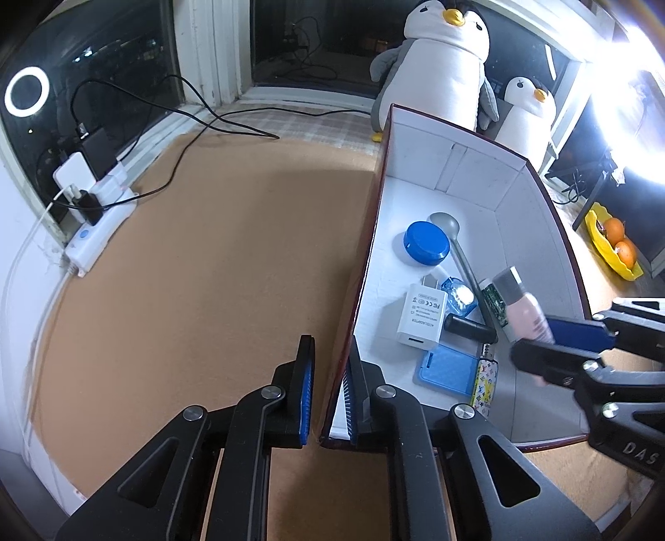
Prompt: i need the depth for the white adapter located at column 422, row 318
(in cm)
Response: Approx. 18.6cm.

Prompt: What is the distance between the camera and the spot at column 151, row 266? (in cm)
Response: Approx. 21.6cm.

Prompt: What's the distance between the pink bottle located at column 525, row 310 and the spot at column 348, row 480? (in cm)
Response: Approx. 16.1cm.

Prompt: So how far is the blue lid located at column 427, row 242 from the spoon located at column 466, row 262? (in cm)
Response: Approx. 5.4cm.

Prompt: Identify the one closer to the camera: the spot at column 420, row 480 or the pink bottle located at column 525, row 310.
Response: The spot at column 420, row 480.

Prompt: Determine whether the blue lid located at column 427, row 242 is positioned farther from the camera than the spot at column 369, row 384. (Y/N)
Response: Y.

